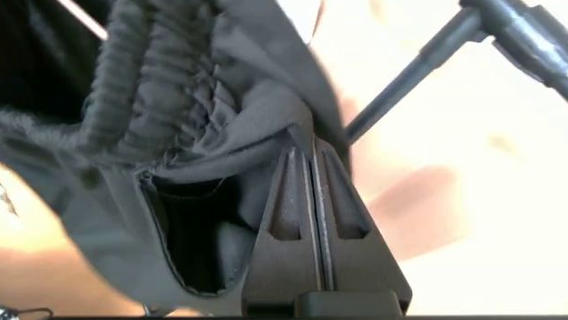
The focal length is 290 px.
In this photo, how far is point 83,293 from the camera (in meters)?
0.94

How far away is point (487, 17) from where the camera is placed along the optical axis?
0.658 ft

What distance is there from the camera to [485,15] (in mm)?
201

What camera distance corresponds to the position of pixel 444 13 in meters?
0.37

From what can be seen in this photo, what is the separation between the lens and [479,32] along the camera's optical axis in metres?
0.21

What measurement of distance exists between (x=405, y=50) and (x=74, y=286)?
1.15m

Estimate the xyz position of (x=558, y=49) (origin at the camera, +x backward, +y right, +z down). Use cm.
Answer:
(-17.9, 17.1, -6.9)

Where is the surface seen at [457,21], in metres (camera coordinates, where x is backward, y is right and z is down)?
(-0.215, 0.129, -0.103)

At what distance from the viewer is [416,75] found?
25.0cm

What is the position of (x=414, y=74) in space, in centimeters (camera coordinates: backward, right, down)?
(-25.0, 11.2, -7.4)

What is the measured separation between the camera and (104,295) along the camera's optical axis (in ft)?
3.14

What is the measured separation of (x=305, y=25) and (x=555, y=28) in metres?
0.39

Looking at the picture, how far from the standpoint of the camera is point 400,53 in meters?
0.42

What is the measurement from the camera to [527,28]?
185mm
